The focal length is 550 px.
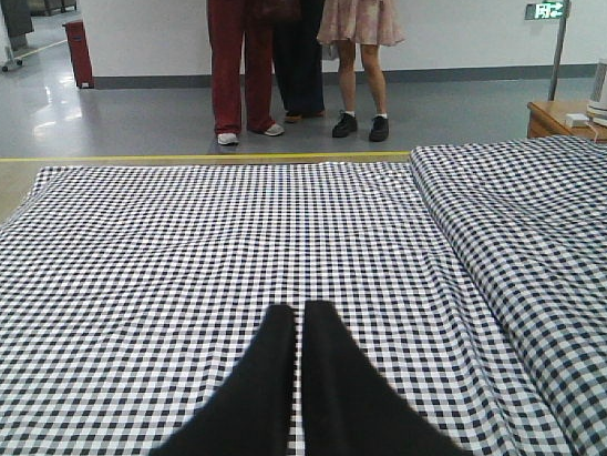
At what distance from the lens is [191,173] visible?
4.864ft

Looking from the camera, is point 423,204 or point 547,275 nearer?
point 547,275

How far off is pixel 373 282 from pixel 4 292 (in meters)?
0.65

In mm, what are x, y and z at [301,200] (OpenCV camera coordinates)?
(-4, -66, 1301)

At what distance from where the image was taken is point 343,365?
0.10m

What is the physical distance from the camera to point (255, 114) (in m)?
3.43

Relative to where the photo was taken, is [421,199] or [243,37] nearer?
[421,199]

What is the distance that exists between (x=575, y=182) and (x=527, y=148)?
8.71 inches

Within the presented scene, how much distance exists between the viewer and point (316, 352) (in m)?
0.10

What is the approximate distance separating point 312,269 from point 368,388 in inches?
36.68

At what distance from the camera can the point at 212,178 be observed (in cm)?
145.3

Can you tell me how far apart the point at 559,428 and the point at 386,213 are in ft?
2.06

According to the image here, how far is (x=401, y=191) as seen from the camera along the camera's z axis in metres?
1.33

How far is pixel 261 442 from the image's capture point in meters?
0.08

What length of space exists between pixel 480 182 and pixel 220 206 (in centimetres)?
59.4

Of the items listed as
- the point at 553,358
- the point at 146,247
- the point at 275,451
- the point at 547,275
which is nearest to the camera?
the point at 275,451

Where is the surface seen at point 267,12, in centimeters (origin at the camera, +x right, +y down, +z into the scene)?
(-20.8, -124.2, 312.7)

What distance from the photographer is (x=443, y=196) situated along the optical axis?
118.6 cm

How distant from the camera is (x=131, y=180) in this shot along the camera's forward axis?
145.3 cm

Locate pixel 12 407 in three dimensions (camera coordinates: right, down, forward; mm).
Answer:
(-375, 231, 724)

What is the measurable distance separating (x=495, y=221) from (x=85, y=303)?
745 millimetres

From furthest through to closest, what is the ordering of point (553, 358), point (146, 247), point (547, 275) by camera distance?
point (146, 247) > point (547, 275) > point (553, 358)

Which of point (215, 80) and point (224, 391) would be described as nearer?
point (224, 391)
